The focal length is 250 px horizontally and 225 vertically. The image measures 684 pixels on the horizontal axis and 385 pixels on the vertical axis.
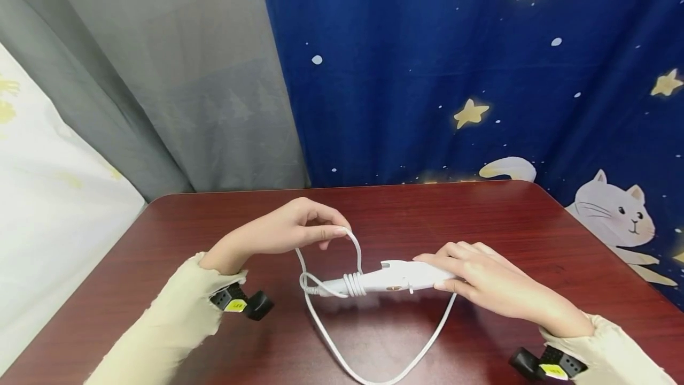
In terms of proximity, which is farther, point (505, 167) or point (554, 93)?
point (505, 167)

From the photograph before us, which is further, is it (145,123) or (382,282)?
(145,123)

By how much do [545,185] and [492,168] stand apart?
0.508 ft

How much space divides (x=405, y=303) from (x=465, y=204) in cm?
32.6

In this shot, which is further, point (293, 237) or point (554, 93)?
point (554, 93)

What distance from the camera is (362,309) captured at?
1.333 feet

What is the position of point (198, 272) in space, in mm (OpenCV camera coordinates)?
(-143, 86, 241)

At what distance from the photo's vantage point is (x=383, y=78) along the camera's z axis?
0.476 metres

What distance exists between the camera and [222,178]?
0.640 m

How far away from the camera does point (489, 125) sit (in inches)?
22.32

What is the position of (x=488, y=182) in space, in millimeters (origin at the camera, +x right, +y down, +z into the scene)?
(379, -27, 684)

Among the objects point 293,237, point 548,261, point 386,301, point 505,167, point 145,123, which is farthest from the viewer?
point 505,167

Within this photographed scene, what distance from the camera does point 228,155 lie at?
59.9 centimetres

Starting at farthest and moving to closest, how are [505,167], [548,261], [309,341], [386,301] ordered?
1. [505,167]
2. [548,261]
3. [386,301]
4. [309,341]

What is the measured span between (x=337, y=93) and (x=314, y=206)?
0.316m

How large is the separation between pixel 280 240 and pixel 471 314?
13.18 inches

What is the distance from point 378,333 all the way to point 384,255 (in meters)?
0.144

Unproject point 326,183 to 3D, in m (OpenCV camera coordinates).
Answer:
(-0.057, -0.023, 0.652)

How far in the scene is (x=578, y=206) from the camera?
21.76 inches

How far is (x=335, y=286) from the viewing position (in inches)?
13.71

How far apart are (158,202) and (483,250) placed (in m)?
0.711

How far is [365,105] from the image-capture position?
514 millimetres

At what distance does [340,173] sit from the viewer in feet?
2.096
